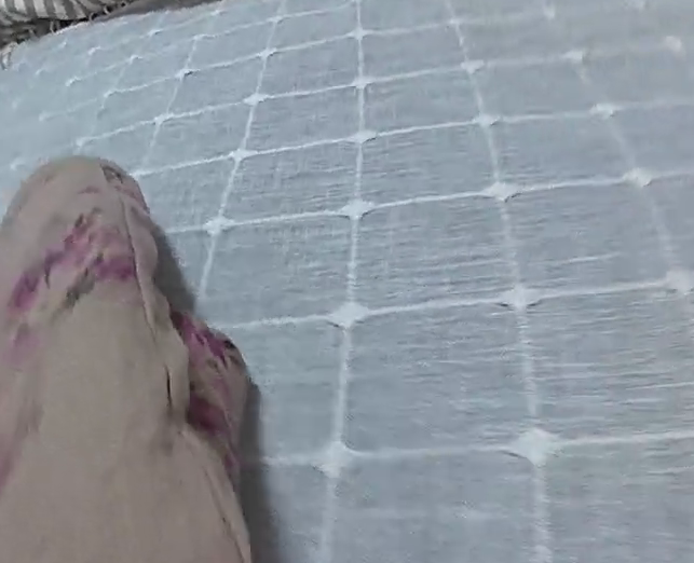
For this image, determine the depth of the surface at x=317, y=197. [inches]
13.2
For this image, determine the depth of the surface at x=504, y=83. [inches]
15.1
For this image, determine the depth of the surface at x=587, y=132. [inches]
13.2
For this image, determine the depth of the surface at x=550, y=74. [inches]
15.1
